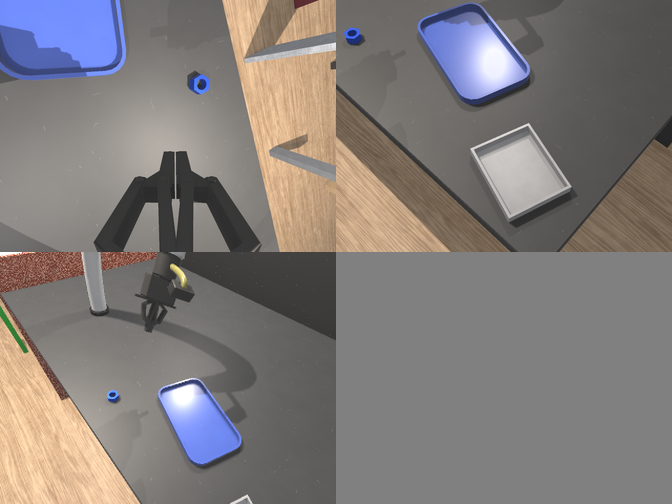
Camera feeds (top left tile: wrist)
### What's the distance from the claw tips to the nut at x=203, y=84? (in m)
Roughly 0.238 metres.

